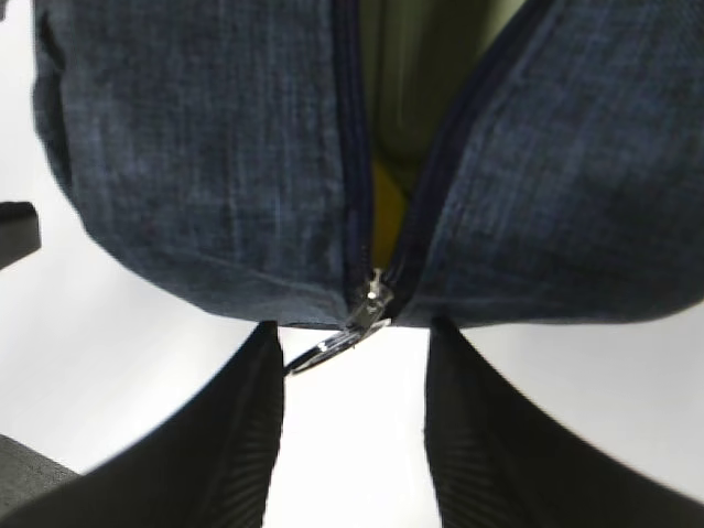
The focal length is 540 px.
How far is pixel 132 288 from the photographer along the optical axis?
11.92 inches

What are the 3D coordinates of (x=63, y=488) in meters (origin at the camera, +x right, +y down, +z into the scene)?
(-0.033, 0.026, 0.064)

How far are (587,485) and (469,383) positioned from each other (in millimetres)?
28

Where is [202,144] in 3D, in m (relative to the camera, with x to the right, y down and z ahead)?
(-0.026, -0.020, 0.093)

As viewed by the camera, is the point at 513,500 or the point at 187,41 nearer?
the point at 513,500

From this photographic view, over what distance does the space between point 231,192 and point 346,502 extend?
224 mm

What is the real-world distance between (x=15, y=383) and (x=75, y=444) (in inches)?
2.08

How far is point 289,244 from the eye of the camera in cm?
10.1

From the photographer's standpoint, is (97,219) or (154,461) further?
(97,219)

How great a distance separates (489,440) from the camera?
0.07 metres

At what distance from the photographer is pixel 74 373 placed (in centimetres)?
31.4

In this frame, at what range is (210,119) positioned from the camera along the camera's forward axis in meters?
0.09

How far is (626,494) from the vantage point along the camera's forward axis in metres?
0.06

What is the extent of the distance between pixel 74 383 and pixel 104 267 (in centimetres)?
6.9

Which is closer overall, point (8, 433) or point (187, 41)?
point (187, 41)

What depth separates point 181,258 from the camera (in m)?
0.10

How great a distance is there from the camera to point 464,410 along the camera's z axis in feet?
0.28

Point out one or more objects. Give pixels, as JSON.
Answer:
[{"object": "lemon", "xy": [386, 213]}, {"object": "lunch box", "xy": [424, 64]}]
